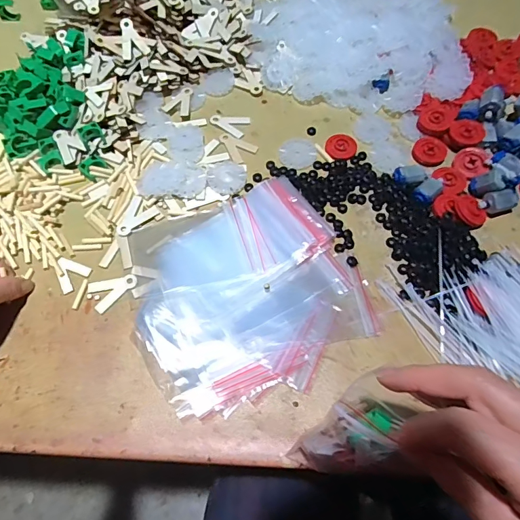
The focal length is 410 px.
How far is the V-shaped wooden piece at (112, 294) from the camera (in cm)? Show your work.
Opposite edges: (92, 296), (136, 277)
True span: about 4.4 cm
Span in the image = sqrt((136 - 92)^2 + (296 - 277)^2) = 48 px
Distance from the camera = focal length * true span / span in the image = 410 * 4.4 / 48 = 37.6 cm
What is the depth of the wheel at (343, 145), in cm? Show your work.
Opposite edges: (324, 147), (358, 147)
True span: about 3.6 cm
Span in the image = 358 - 324 = 34 px
Distance from the camera = focal length * true span / span in the image = 410 * 3.6 / 34 = 43.4 cm
